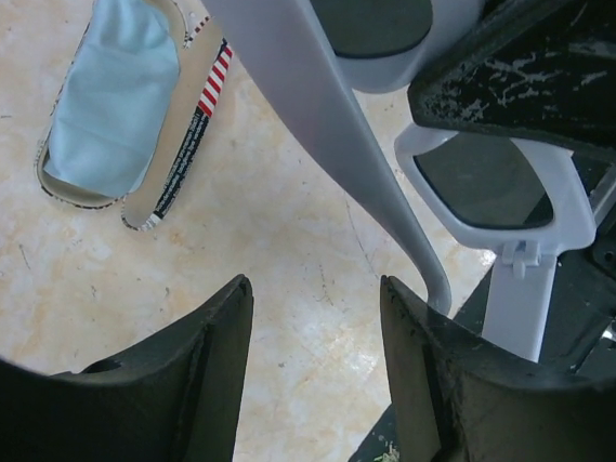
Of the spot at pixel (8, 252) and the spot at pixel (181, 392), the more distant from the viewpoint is the spot at pixel (8, 252).
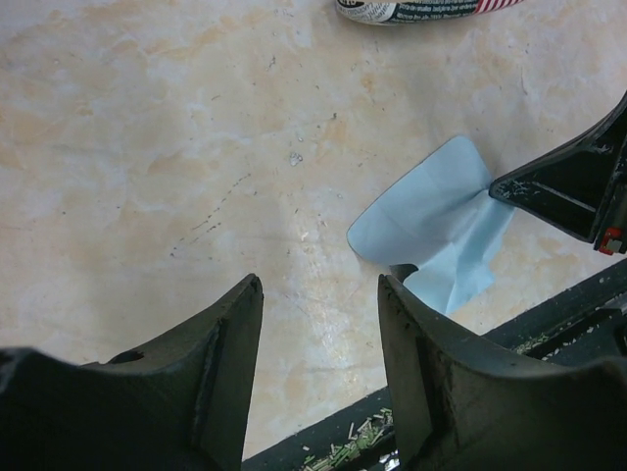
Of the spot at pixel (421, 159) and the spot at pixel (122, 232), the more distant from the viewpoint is the spot at pixel (421, 159).
